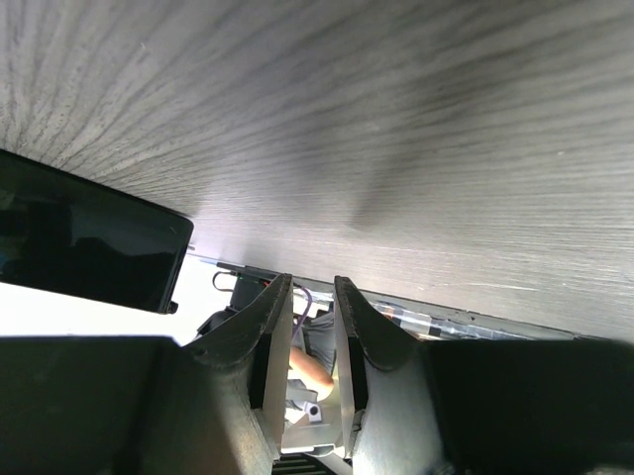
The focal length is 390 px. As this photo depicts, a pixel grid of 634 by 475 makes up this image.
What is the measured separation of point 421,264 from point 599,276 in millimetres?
68

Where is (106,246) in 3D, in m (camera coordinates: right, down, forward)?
(-0.097, 0.004, 0.176)

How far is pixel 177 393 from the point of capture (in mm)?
41

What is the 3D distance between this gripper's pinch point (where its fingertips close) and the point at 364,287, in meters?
0.22

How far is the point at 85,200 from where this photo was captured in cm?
16.9

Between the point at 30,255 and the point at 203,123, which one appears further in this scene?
the point at 30,255

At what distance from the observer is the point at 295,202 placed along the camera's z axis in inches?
4.45

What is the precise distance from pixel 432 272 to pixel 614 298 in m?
0.07

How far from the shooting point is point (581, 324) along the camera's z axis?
217mm

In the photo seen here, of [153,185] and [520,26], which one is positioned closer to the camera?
[520,26]

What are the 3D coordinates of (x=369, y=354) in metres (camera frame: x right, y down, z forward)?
(0.010, 0.022, 0.073)

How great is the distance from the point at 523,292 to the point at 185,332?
88.5 centimetres

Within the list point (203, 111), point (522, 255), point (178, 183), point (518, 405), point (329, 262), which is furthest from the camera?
point (329, 262)

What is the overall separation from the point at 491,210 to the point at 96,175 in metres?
0.15

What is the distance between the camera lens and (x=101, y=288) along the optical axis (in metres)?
0.18

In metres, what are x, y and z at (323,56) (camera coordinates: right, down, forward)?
(0.001, -0.020, 0.043)

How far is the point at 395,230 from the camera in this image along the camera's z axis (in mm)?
114

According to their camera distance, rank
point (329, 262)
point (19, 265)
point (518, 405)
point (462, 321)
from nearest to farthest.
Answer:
point (518, 405)
point (19, 265)
point (329, 262)
point (462, 321)

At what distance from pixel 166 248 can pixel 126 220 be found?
0.90 inches

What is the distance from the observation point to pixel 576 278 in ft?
0.38

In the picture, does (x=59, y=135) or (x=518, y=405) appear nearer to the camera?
(x=518, y=405)

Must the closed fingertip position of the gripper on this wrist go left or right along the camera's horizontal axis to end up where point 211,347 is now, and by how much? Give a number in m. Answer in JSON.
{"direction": "left", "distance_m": 0.019}

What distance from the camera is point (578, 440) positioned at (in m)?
0.03

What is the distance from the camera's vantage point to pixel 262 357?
0.08 metres

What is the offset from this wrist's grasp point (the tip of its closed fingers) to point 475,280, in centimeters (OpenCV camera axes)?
(6.9, 0.1, 1.6)

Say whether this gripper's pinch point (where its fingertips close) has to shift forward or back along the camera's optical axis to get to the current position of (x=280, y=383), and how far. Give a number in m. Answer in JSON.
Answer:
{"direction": "back", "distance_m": 0.038}

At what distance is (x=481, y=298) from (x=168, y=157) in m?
0.18
